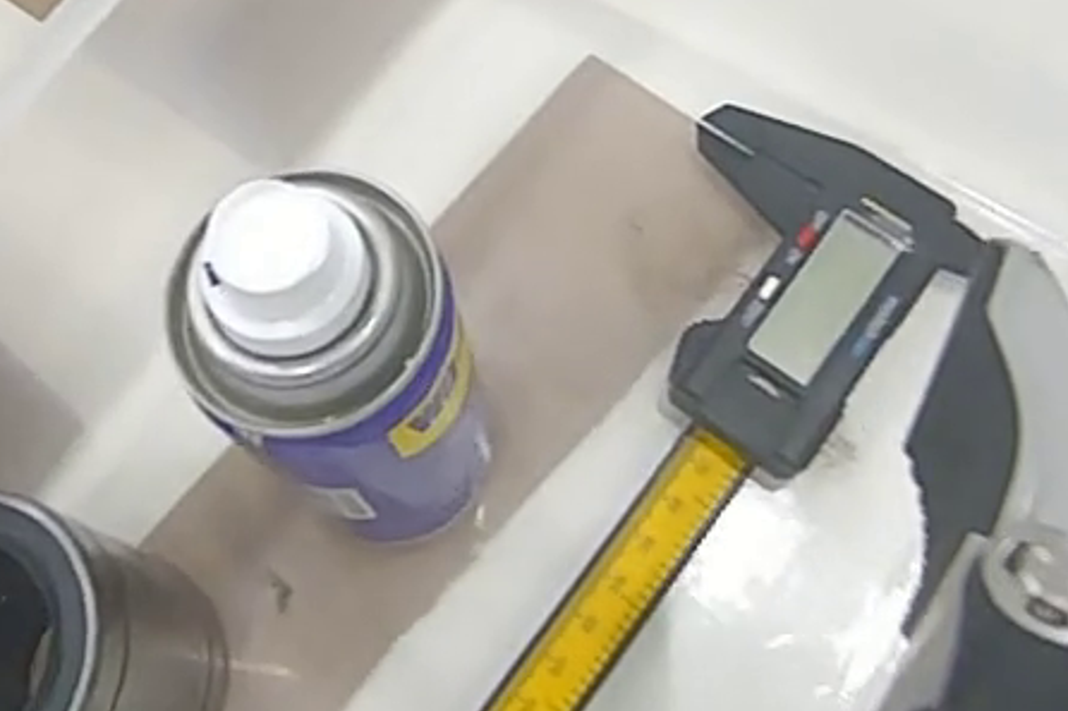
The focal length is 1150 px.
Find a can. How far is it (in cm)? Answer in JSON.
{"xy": [314, 317], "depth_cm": 16.4}
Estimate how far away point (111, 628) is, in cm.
18.2
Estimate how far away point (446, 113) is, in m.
0.29
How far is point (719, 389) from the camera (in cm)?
23.9
